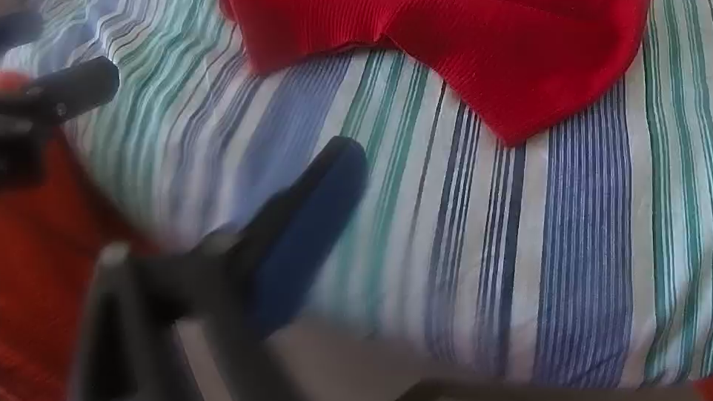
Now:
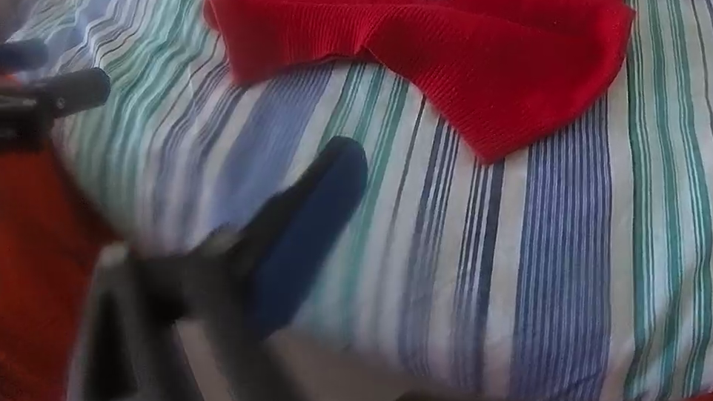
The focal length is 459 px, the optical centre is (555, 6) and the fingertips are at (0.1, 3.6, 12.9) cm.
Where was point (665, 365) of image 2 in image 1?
[685, 344]
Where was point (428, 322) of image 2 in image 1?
[452, 307]
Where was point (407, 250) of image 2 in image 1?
[431, 235]
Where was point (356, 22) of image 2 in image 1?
[375, 10]
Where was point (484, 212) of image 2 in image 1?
[507, 196]
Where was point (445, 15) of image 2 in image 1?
[464, 2]
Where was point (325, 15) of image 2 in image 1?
[342, 3]
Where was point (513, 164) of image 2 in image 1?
[535, 148]
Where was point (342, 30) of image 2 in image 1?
[361, 18]
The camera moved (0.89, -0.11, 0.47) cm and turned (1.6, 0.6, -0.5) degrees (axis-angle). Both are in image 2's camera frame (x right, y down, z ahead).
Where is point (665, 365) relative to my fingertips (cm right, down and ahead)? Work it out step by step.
Match in image 1: (685, 344)
Lens distortion: too large to triangulate
Depth by eye ≈ 18.7 cm
Right of the camera ≈ 6.0 cm
Down from the camera ≈ 19.6 cm
Offset = (right, down, depth) - fingertips = (6.0, 19.6, 18.7) - (0.1, 3.6, 12.9) = (5.9, 16.0, 5.8) cm
Between the fingers? no
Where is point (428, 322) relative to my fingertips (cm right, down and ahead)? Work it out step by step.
Match in image 1: (452, 307)
Lens distortion: too large to triangulate
Depth by eye ≈ 18.8 cm
Right of the camera ≈ -6.6 cm
Down from the camera ≈ 16.3 cm
Offset = (right, down, depth) - fingertips = (-6.6, 16.3, 18.8) - (0.1, 3.6, 12.9) = (-6.7, 12.7, 5.9) cm
Between the fingers? no
